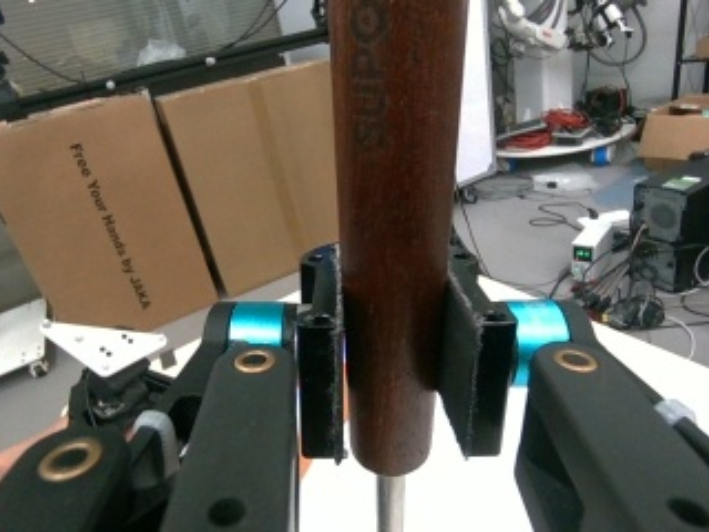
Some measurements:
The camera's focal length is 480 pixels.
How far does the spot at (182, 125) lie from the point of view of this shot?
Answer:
roughly 189.0 cm
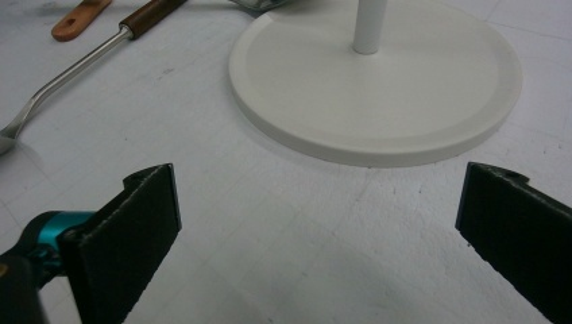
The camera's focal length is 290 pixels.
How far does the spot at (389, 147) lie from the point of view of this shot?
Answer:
roughly 15.7 cm
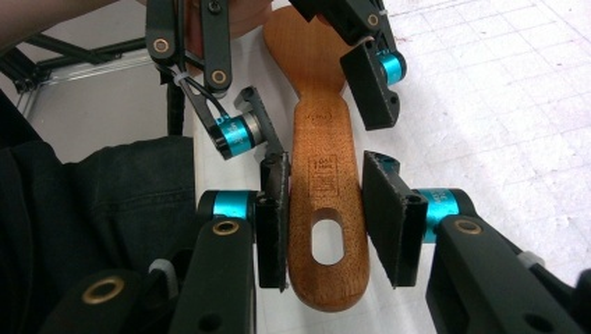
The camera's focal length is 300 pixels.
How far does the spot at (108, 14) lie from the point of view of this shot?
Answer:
roughly 150.9 cm
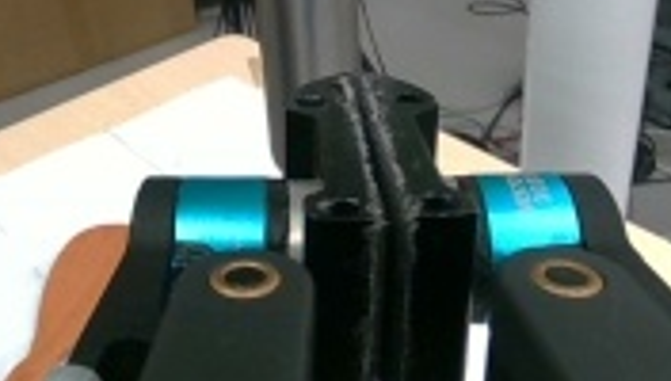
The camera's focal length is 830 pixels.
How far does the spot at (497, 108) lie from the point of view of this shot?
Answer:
roughly 201.5 cm
